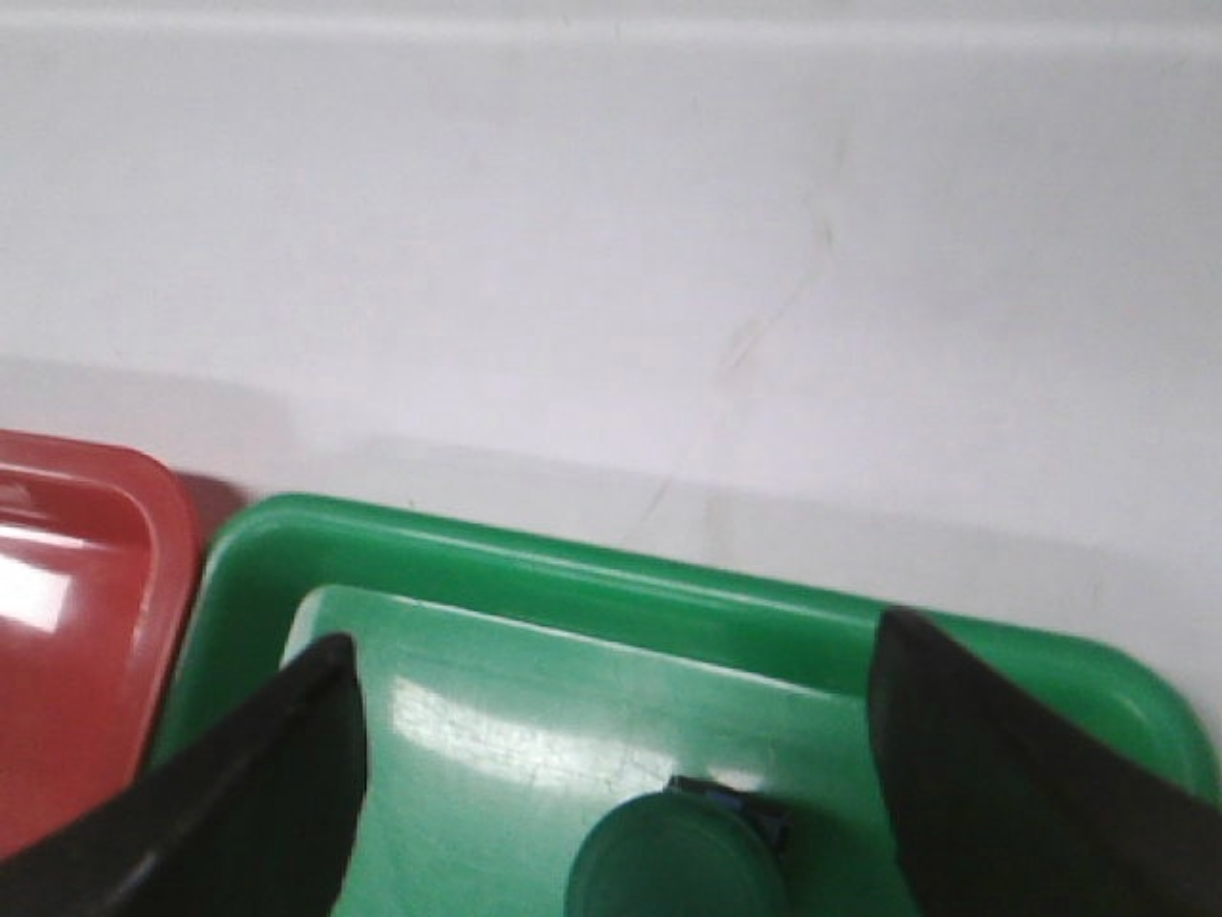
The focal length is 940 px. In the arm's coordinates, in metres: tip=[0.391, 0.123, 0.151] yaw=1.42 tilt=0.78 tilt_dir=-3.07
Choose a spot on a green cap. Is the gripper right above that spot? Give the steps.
Green cap: at (673, 854)
Spot straight below the gripper: (740, 762)
Offset right in the picture ~ -0.004 m
Offset up in the picture ~ -0.019 m
Picture right, in the arm's axes = (cos(yaw), sin(yaw)) = (cos(1.42), sin(1.42)) = (0.150, 0.989)
Picture up, in the arm's axes = (-sin(yaw), cos(yaw)) = (-0.989, 0.150)
Move = offset right * picture right + offset up * picture up = -0.004 * (0.150, 0.989) + (-0.019) * (-0.989, 0.150) = (0.018, -0.007) m
Target = tip + move = (0.391, 0.123) + (0.018, -0.007) = (0.409, 0.116) m
Distance to move = sqrt(0.018**2 + (-0.007)**2) = 0.019 m
Lined up (within 0.02 m)? 0.019 < 0.02, so yes
